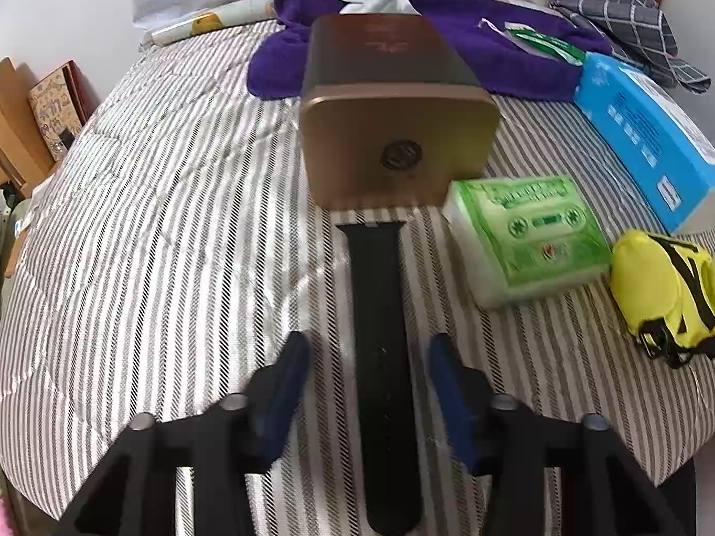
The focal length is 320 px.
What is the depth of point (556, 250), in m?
0.12
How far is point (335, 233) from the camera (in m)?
0.15
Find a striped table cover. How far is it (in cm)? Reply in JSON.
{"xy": [162, 210], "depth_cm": 16.0}
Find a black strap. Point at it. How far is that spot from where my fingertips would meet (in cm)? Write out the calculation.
Where the fingertips would meet: pixel (367, 343), depth ≈ 13.1 cm
Black strap: pixel (376, 276), depth ≈ 14.0 cm
Ahead = object depth - fingertip depth = 14.0 - 13.1 = 0.9 cm
Right of the fingertips ≈ 0.4 cm
Down from the fingertips ≈ -2.7 cm
Straight-line distance = √(ahead² + right² + down²) = √(0.9² + 0.4² + (-2.7)²) = 2.9 cm
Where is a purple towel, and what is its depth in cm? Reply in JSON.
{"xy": [477, 47], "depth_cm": 19.2}
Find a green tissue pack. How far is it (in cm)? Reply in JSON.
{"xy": [530, 236], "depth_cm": 12.3}
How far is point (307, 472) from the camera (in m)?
0.10
